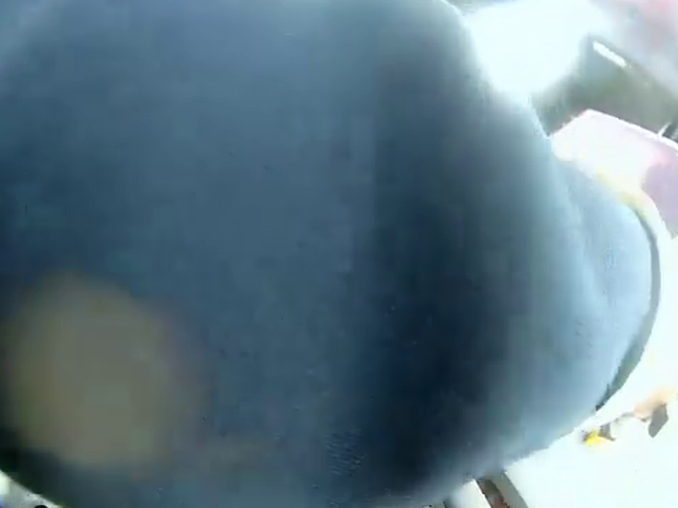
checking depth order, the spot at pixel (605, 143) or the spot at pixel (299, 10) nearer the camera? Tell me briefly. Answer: The spot at pixel (299, 10) is nearer the lens.
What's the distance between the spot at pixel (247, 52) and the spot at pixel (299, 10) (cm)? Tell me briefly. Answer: The distance is about 1.6 centimeters.
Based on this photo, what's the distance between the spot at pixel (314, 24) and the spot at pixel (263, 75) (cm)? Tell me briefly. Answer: About 1.7 centimeters, straight-line.
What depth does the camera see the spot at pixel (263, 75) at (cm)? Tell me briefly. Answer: Close to 5.3 centimeters.
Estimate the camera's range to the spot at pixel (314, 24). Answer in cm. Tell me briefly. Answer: The depth is 5.1 centimeters.
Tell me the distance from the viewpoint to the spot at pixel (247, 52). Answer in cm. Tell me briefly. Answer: Looks like 5.3 centimeters.
